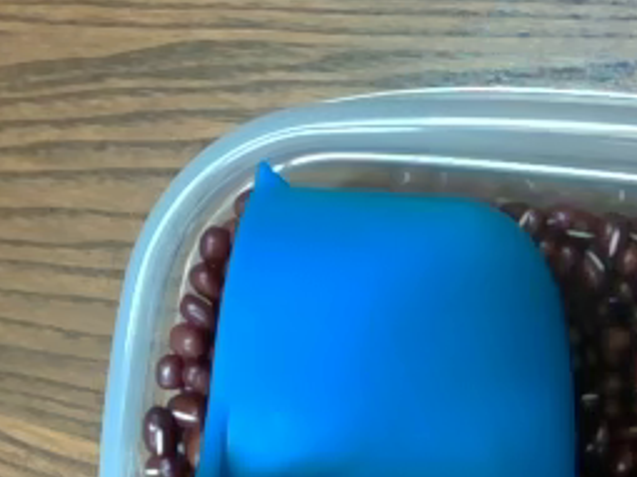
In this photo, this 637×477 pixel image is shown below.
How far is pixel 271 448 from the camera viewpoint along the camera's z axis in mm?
99

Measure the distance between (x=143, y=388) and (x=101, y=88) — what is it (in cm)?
12.1

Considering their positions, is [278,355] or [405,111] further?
[405,111]

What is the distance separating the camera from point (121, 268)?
23.0 centimetres

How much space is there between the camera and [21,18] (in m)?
0.243

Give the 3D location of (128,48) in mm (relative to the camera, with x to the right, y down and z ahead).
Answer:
(-56, -55, 232)

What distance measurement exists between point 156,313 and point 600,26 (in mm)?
123

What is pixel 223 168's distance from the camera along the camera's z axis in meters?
0.142

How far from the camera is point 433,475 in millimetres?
103

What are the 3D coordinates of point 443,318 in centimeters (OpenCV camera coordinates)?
(1.6, 1.1, 11.2)

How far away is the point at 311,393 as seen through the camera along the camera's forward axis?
10.2 cm

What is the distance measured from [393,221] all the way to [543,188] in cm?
4.1

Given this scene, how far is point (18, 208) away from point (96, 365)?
55 mm

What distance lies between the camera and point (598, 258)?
0.152 meters

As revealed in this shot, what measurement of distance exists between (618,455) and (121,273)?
0.137 m

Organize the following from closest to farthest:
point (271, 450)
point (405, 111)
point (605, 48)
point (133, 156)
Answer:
point (271, 450)
point (405, 111)
point (605, 48)
point (133, 156)

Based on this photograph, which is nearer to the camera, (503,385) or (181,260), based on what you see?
(503,385)

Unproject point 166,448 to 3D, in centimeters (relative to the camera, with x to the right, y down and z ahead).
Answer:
(-2.7, 3.7, 13.8)

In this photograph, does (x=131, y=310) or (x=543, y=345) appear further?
(x=131, y=310)

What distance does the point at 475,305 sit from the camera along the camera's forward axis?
0.116 metres

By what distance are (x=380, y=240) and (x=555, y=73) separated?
0.100m

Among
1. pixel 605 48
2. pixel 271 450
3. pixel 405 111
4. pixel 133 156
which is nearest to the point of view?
pixel 271 450

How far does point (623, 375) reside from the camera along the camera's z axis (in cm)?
15.7
